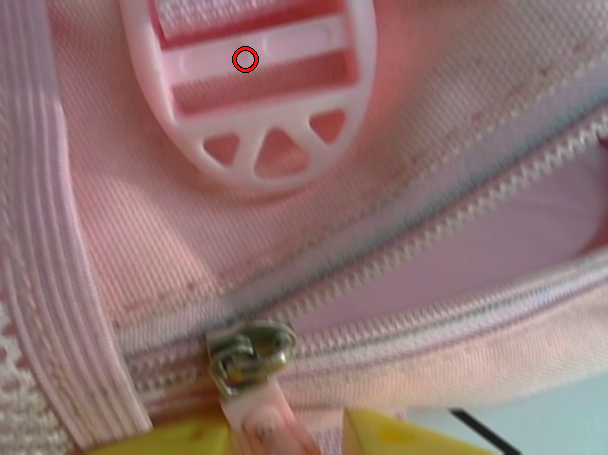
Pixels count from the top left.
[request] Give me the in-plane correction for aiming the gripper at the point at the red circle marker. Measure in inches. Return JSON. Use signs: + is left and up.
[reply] {"left_in": 0.2, "up_in": 2.5}
